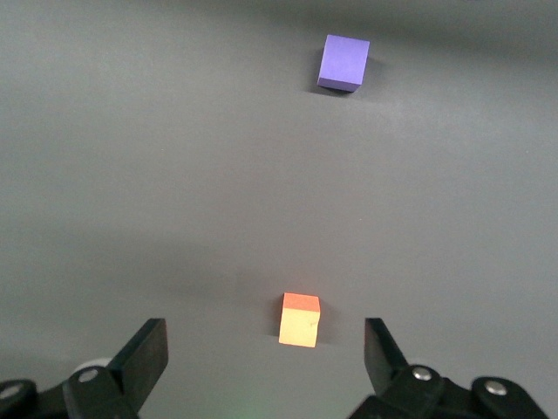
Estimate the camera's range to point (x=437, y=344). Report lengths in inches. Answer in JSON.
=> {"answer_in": 23.5}
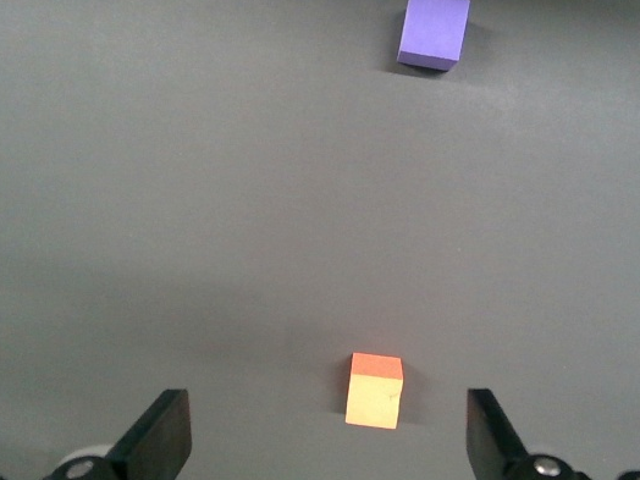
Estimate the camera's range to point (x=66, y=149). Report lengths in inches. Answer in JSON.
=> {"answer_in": 23.2}
